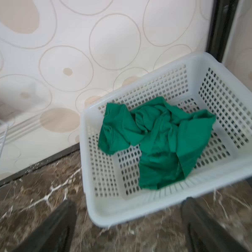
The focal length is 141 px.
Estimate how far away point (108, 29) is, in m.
0.251
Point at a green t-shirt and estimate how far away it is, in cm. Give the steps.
Position in the image: (158, 140)
Endpoints: (100, 128), (200, 156)
Apparent span = sqrt((200 - 100)^2 + (156 - 128)^2) = 104 px
Real span: about 25.2 cm
Distance = focal length * real span / apparent span = 141 * 25.2 / 104 = 34.2 cm
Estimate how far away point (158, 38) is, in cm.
29.0
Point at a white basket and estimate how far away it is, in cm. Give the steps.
Position in the image: (233, 113)
Endpoints: (151, 72), (197, 196)
Apparent span = sqrt((197 - 151)^2 + (196 - 72)^2) = 132 px
Real span: about 27.0 cm
Distance = focal length * real span / apparent span = 141 * 27.0 / 132 = 28.8 cm
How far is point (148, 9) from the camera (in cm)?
24.3
